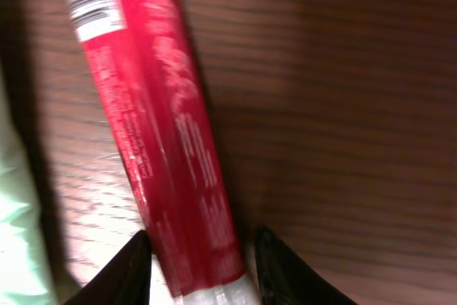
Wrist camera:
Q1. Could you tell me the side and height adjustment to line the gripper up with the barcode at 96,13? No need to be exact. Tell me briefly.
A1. Translate 1 inch to the left and 3 inches up.

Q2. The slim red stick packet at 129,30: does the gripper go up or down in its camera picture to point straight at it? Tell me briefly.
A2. Go up to aim at the slim red stick packet at 129,30.

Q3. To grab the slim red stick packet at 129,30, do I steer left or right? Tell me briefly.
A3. I'm going with left.

